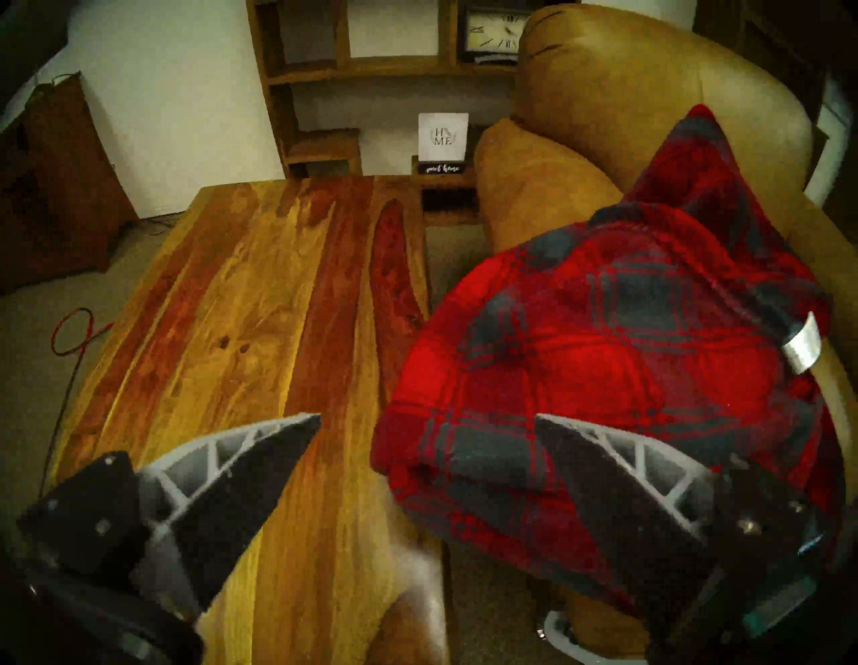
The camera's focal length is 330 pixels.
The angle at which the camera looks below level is 52°.
